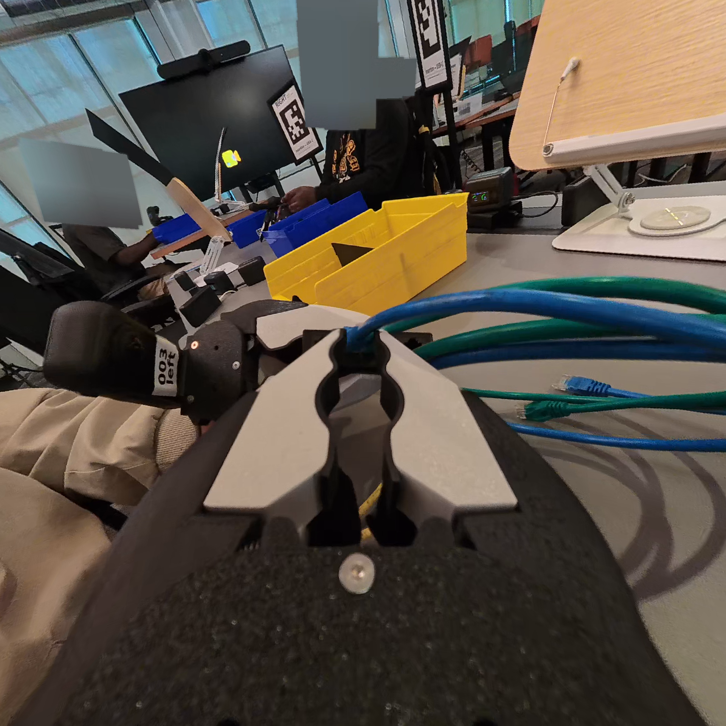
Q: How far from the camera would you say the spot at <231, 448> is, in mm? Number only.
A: 76
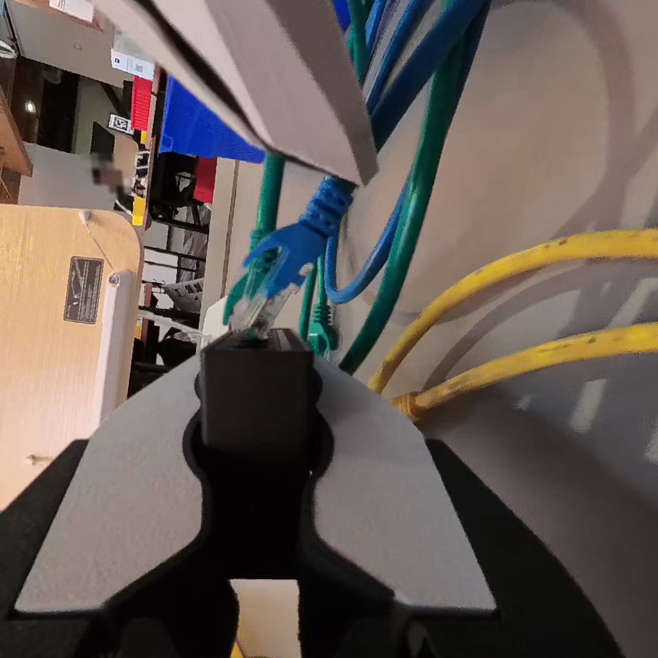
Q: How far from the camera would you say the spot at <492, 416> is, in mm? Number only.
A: 147
